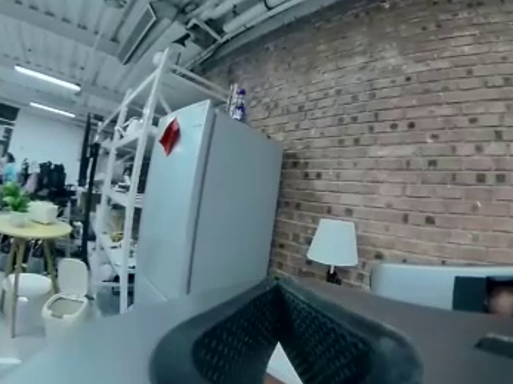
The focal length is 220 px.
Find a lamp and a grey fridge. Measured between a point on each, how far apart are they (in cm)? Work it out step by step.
Lamp: at (334, 241), depth ≈ 83.5 cm
Grey fridge: at (209, 201), depth ≈ 88.6 cm
Gap across the image ≈ 52.2 cm
Depth gap = 88.6 − 83.5 = 5.1 cm
Straight-line distance = √(gap across the image² + depth gap²) = √(52.2² + 5.1²) = 52.4 cm
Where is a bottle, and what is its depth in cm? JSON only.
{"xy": [238, 114], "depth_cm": 108.7}
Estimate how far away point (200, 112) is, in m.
0.887
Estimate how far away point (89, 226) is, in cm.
221.2
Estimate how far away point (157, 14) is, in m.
1.667
